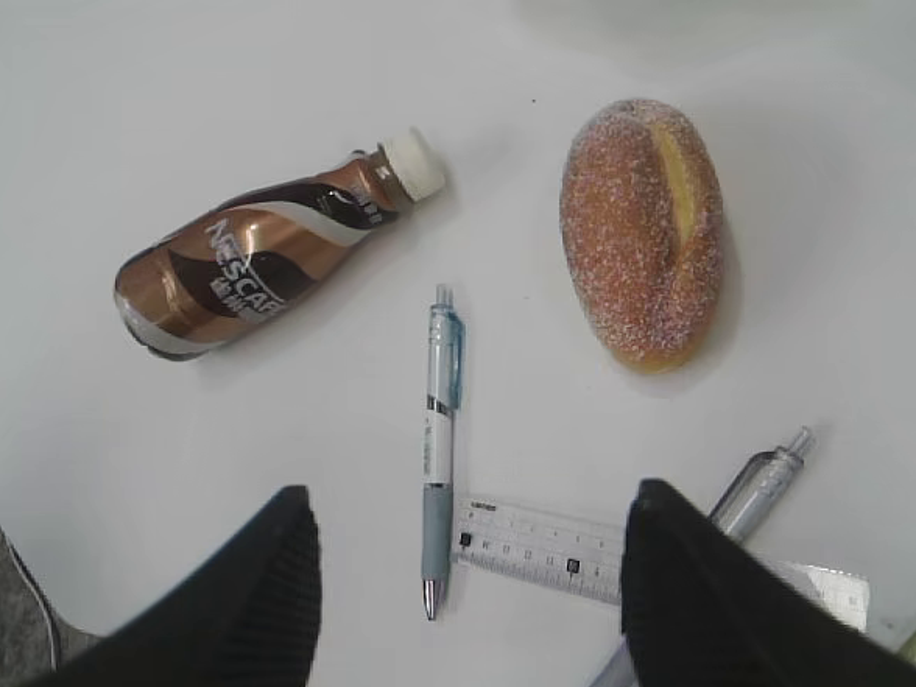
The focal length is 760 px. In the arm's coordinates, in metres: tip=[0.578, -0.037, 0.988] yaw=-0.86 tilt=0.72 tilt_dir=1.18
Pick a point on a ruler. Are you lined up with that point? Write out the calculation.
Ruler: at (555, 552)
Where the gripper would land if lowered straight down: (643, 503)
Gap right in the image ≈ -0.035 m
Gap up in the image ≈ -0.020 m
Image right, in the arm's axes = (cos(yaw), sin(yaw)) = (cos(-0.86), sin(-0.86)) = (0.652, -0.758)
Image up, in the arm's axes = (-sin(yaw), cos(yaw)) = (0.758, 0.652)
Move = gap right · image right + gap up · image up = -0.035 · (0.652, -0.758) + (-0.020) · (0.758, 0.652) = (-0.038, 0.013) m
Target = tip + move = (0.578, -0.037) + (-0.038, 0.013) = (0.540, -0.024) m
Distance to move = √((-0.038)² + 0.013²) = 0.040 m
Lined up (within 0.02 m)? 0.040 ≥ 0.02, so no
